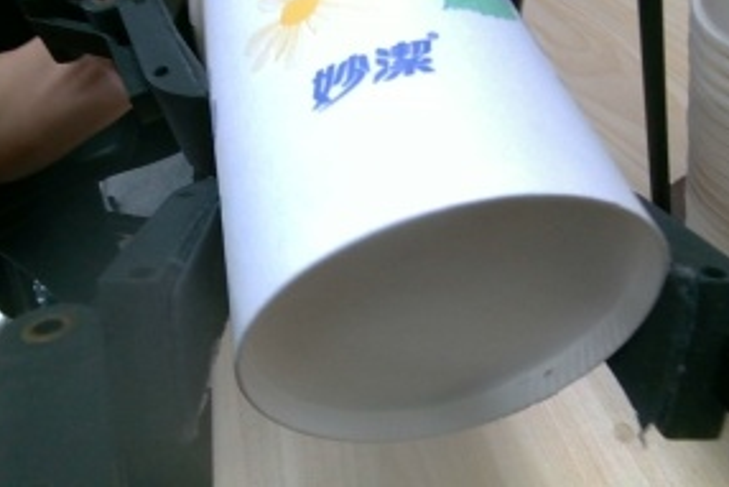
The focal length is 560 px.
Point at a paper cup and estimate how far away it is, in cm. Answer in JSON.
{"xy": [449, 248], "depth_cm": 5.7}
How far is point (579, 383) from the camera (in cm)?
19.4
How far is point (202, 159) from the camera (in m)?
0.107
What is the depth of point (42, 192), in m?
0.406
